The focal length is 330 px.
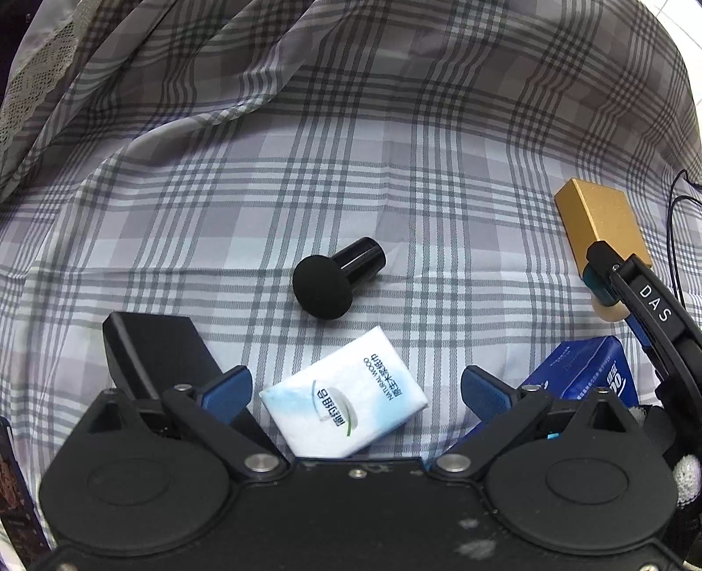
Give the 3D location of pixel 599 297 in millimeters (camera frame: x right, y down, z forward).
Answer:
(162, 5, 181)

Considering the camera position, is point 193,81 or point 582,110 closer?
point 193,81

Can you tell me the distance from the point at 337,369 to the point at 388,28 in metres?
0.26

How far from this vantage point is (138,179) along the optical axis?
0.22 metres

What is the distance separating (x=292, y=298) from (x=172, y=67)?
251 millimetres

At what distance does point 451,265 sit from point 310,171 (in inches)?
5.00

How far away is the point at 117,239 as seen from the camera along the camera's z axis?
0.660ft

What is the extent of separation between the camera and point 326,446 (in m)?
0.14

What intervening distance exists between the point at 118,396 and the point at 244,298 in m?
0.13

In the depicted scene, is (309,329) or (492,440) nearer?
(492,440)

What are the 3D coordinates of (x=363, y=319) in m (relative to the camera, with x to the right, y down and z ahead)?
(0.002, 0.019, 0.207)

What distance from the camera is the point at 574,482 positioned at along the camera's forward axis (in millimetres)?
46

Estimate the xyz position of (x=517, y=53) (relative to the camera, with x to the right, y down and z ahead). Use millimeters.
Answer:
(142, -212, 215)

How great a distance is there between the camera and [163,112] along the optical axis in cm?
24.7

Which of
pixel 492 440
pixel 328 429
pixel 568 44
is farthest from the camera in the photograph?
pixel 568 44

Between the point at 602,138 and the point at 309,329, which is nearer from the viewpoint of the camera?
the point at 309,329

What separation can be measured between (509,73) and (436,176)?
0.436 feet

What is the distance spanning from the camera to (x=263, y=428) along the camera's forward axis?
17.6 centimetres

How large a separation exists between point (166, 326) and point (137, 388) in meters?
0.04

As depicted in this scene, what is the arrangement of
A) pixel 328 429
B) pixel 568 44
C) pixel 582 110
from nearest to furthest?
pixel 328 429
pixel 568 44
pixel 582 110

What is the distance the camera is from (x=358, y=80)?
0.793 ft

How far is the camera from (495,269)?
0.23 m

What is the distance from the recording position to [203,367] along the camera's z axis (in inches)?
6.40
